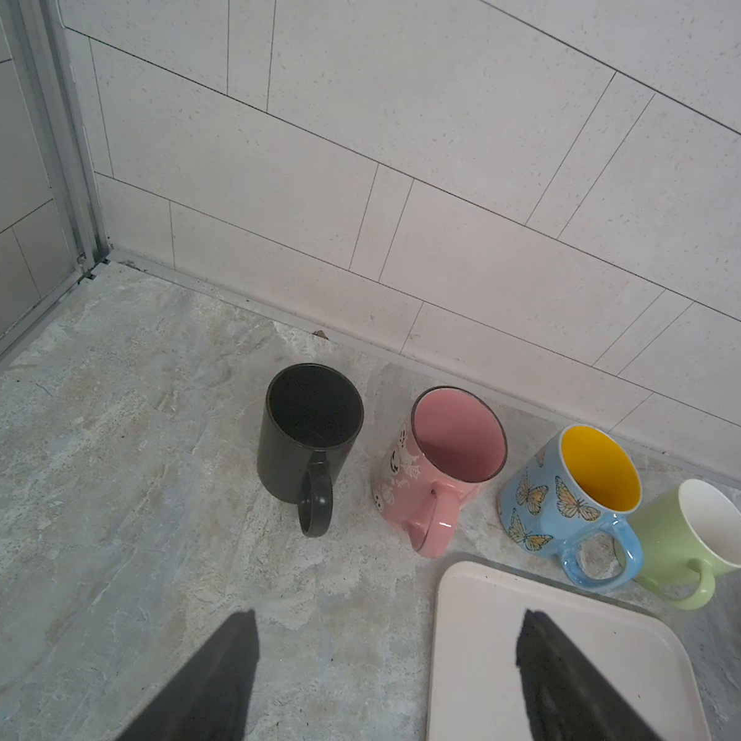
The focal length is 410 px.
**Suppose a detector swapped the horizontal pixel positions of the pink mug near (426, 461) and the blue butterfly mug near (570, 498), with x growing rightward. Would the x-value it gives the blue butterfly mug near (570, 498) be too small or too large?**
Too small

**To list the blue butterfly mug near (570, 498) after the pink mug near (426, 461) when naming things across the image from one edge to the other, which edge, right or left, do you begin at?**
Left

